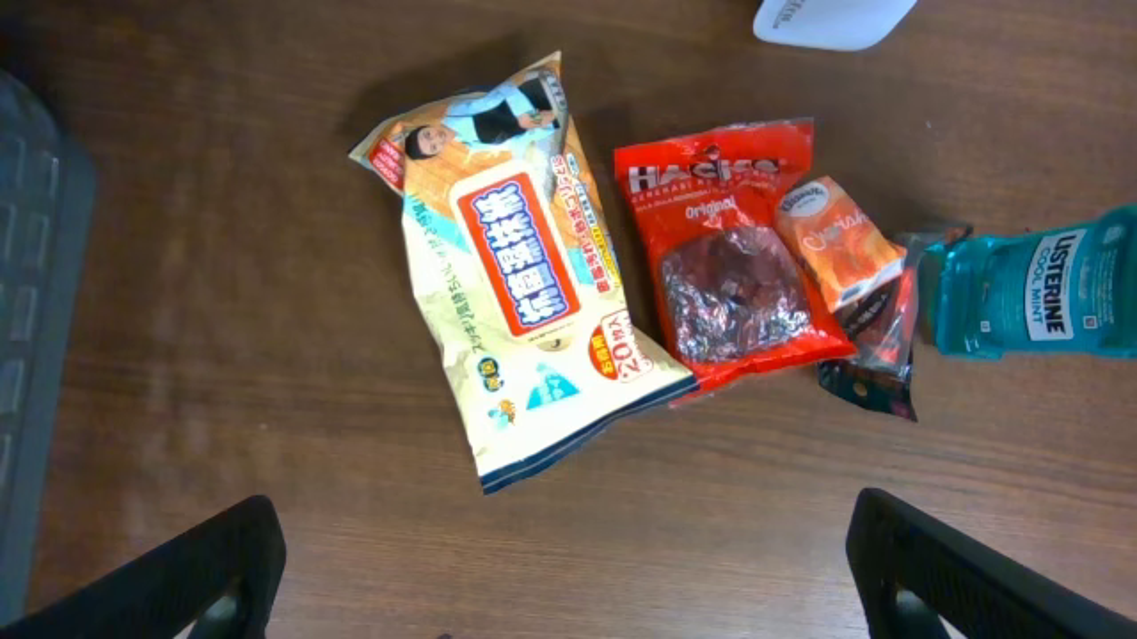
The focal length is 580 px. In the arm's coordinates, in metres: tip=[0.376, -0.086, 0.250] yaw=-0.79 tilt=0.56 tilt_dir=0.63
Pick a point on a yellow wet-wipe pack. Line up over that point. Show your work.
Yellow wet-wipe pack: at (555, 366)
Going straight down, the gripper lands at: (526, 418)
Gap right in the image ≈ 0.015 m
Gap up in the image ≈ 0.030 m
Image right, in the arm's axes = (cos(yaw), sin(yaw)) = (cos(-0.79), sin(-0.79)) = (0.704, -0.710)
Image up, in the arm's axes = (-sin(yaw), cos(yaw)) = (0.710, 0.704)
Move = gap right * image right + gap up * image up = 0.015 * (0.704, -0.710) + 0.030 * (0.710, 0.704) = (0.032, 0.010) m
Target = tip + move = (0.376, -0.086) + (0.032, 0.010) = (0.408, -0.076) m
Length of the move = sqrt(0.032^2 + 0.010^2) = 0.034 m
Already lined up (within 0.02 m)? 0.034 >= 0.02, so no
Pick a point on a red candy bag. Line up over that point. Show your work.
Red candy bag: at (707, 180)
Going straight down, the gripper lands at: (526, 418)
Gap right in the image ≈ 0.102 m
Gap up in the image ≈ 0.138 m
Image right, in the arm's axes = (cos(yaw), sin(yaw)) = (cos(-0.79), sin(-0.79)) = (0.704, -0.710)
Image up, in the arm's axes = (-sin(yaw), cos(yaw)) = (0.710, 0.704)
Move = gap right * image right + gap up * image up = 0.102 * (0.704, -0.710) + 0.138 * (0.710, 0.704) = (0.170, 0.025) m
Target = tip + move = (0.376, -0.086) + (0.170, 0.025) = (0.546, -0.061) m
Length of the move = sqrt(0.170^2 + 0.025^2) = 0.172 m
Already lined up (within 0.02 m)? 0.172 >= 0.02, so no
